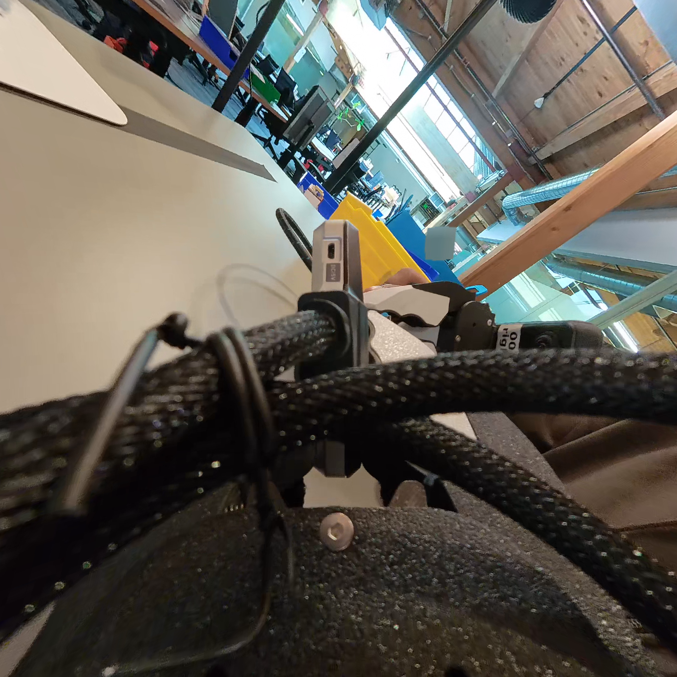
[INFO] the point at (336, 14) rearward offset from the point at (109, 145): 469.9 cm.
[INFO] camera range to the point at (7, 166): 16.8 cm.
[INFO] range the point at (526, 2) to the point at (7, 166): 186.7 cm.
